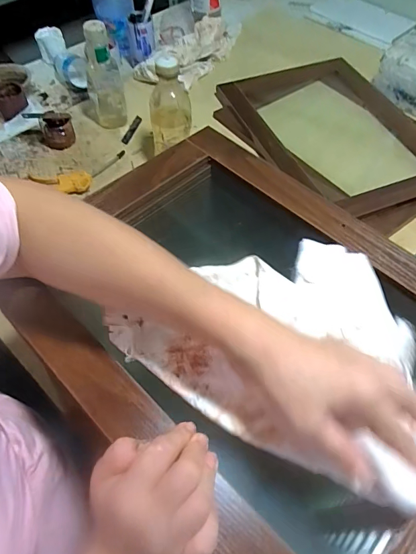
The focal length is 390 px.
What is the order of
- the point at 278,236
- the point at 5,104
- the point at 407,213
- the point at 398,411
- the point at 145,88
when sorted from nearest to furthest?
the point at 398,411 → the point at 278,236 → the point at 407,213 → the point at 5,104 → the point at 145,88

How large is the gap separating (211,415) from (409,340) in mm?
181

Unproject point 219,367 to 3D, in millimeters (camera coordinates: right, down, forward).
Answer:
(9, 78, 337)

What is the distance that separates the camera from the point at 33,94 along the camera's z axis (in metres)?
0.967

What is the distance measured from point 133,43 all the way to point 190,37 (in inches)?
6.07

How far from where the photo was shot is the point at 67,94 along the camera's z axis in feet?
3.246

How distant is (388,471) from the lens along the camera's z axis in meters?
0.270

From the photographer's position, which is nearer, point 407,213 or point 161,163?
point 161,163

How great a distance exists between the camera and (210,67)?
3.277 feet

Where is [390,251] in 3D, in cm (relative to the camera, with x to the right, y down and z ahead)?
(19.8, -2.8, 42.7)

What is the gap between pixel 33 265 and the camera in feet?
1.007

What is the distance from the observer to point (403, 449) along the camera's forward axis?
278 millimetres

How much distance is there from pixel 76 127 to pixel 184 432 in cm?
80.8

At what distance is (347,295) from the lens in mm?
390

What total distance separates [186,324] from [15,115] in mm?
779

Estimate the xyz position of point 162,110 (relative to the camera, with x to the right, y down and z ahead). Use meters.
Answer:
(-0.081, -0.296, 0.700)

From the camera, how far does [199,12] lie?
3.445 feet

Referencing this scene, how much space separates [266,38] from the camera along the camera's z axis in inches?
39.66

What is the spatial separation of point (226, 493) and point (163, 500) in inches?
1.95

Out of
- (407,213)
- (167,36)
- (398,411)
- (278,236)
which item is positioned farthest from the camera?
(167,36)

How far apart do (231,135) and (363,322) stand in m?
0.621

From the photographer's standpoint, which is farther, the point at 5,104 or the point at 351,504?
the point at 5,104
